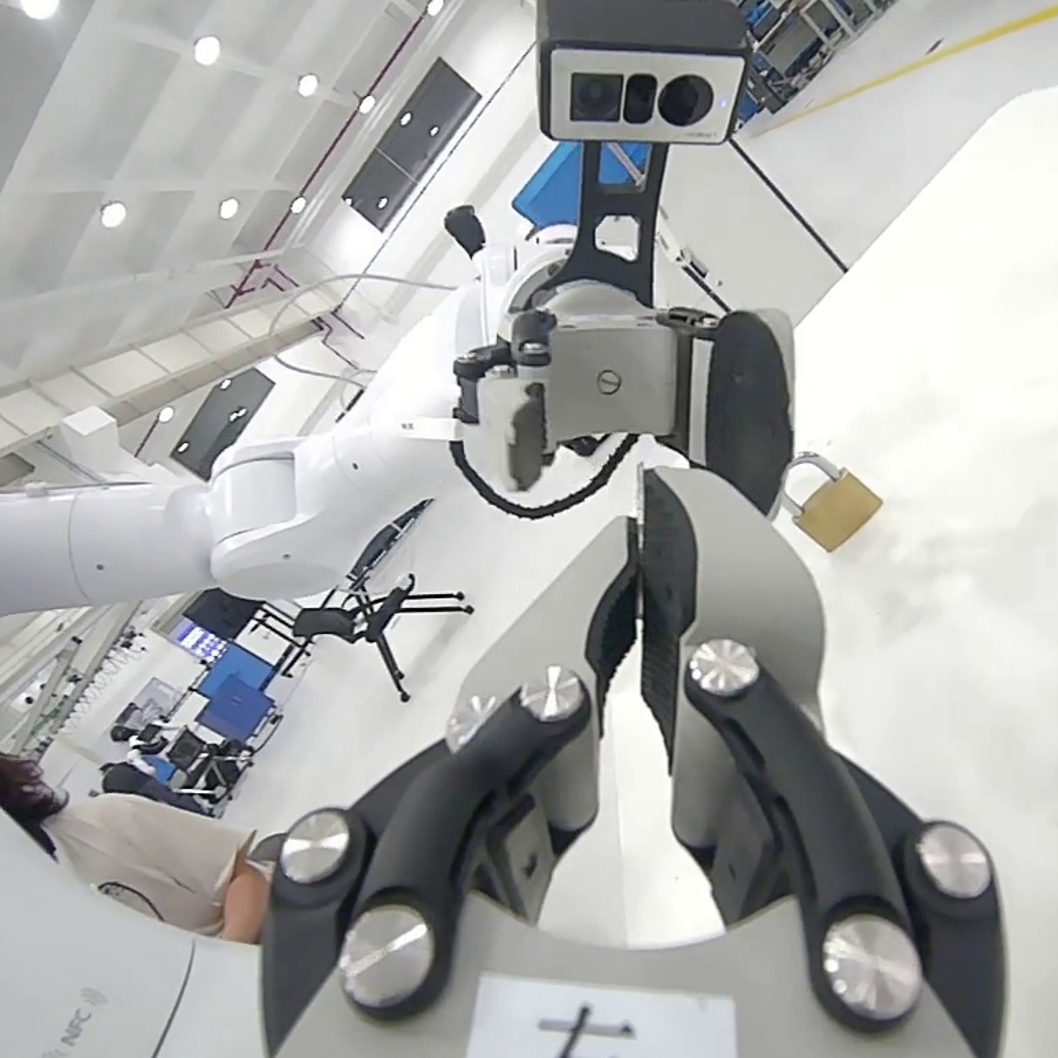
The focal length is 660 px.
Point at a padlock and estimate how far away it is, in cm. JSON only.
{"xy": [836, 508], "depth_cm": 39.0}
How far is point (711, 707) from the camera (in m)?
0.081
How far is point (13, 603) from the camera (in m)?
0.437
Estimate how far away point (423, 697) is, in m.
3.403
